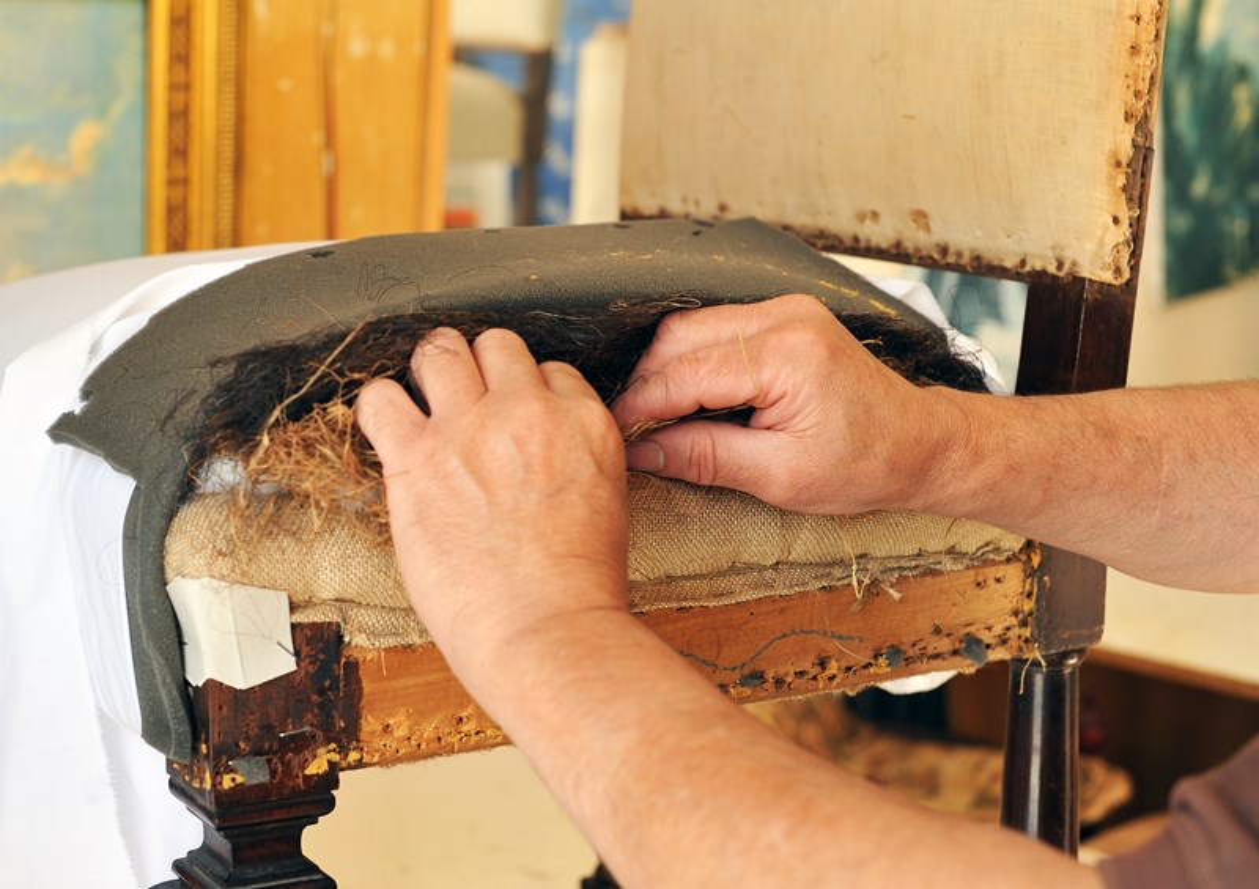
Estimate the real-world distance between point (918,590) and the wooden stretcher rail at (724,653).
Approximately 121mm.
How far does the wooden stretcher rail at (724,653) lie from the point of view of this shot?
Approximately 1095mm.
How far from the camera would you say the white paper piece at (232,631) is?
Approximately 946mm.
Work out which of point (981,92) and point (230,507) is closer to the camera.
Point (230,507).
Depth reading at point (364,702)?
Approximately 992mm.
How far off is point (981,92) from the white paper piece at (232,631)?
Approximately 568mm.
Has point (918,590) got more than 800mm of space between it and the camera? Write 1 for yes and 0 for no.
1
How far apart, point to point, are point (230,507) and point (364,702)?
Approximately 102mm.
